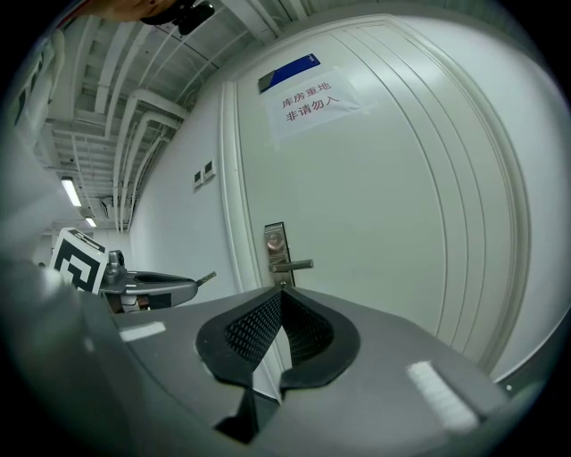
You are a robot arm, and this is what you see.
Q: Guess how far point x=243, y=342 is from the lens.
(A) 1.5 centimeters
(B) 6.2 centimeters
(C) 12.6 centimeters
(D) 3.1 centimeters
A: B
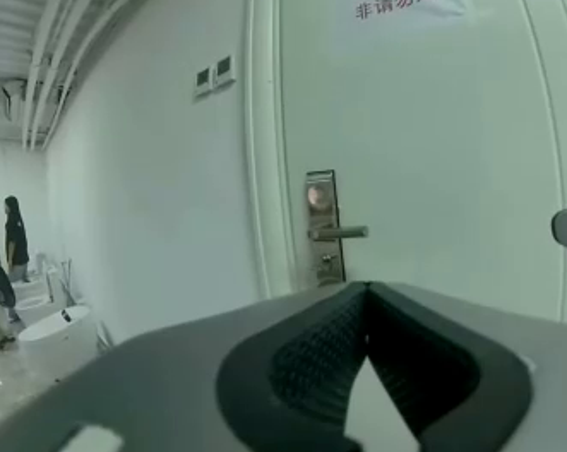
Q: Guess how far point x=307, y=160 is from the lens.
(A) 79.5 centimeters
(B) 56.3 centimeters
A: B
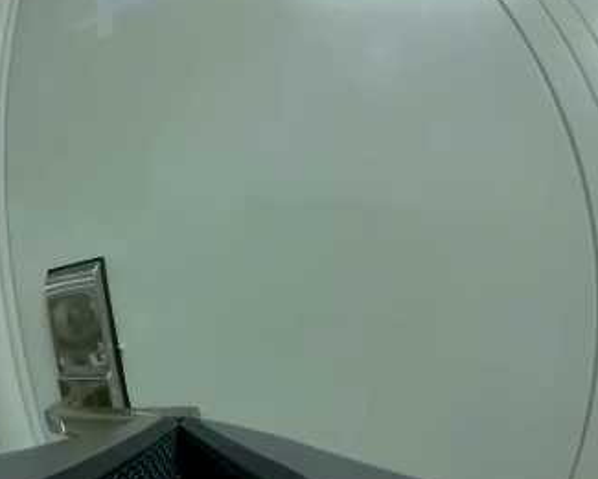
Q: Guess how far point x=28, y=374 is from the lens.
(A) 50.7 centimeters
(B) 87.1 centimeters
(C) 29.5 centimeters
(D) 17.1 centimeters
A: D
